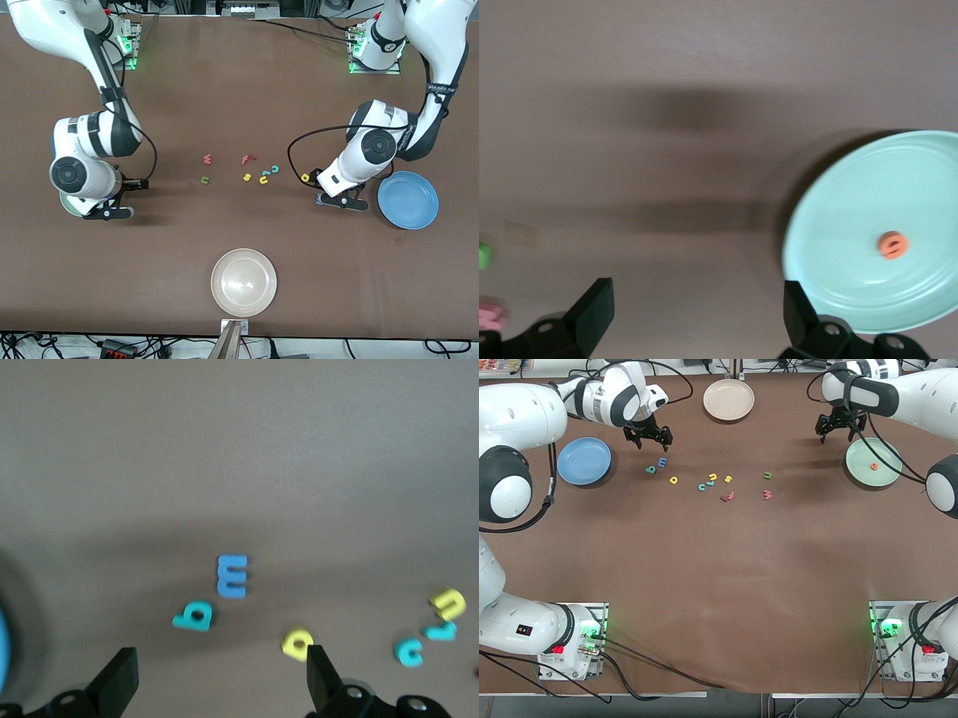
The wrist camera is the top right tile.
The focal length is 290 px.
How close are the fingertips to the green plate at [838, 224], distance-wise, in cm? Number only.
15
